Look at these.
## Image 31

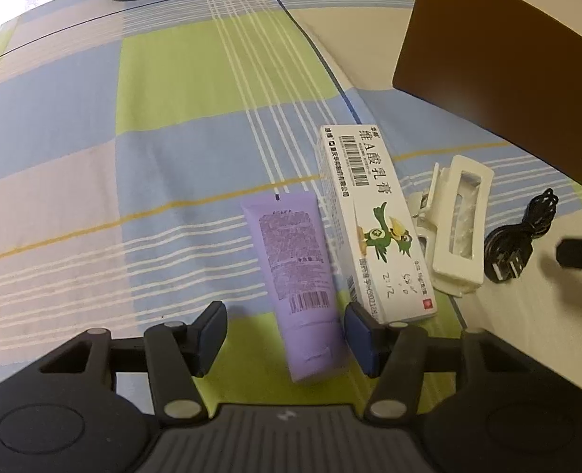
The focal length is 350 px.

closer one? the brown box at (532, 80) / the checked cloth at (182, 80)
The brown box

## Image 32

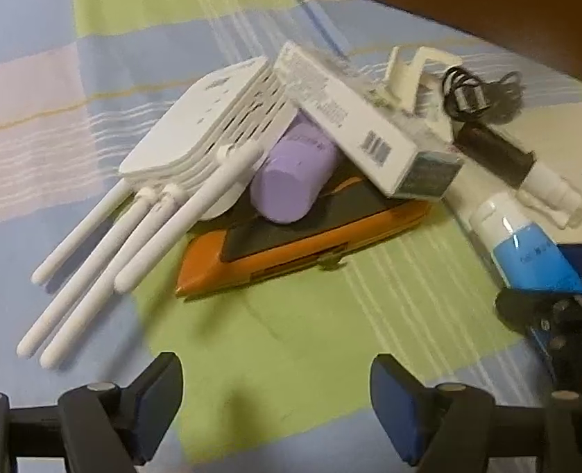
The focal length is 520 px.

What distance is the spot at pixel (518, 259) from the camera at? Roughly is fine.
23 centimeters

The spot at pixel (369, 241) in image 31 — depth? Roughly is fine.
18 centimeters

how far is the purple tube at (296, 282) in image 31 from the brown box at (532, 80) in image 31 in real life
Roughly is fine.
22 centimeters

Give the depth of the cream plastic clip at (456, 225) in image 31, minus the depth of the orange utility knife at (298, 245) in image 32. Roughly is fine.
-5 centimeters

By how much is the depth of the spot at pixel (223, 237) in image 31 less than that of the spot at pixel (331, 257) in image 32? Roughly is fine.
5 centimeters

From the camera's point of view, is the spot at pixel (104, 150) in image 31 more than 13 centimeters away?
Yep

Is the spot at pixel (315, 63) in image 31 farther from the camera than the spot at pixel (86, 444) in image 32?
Yep

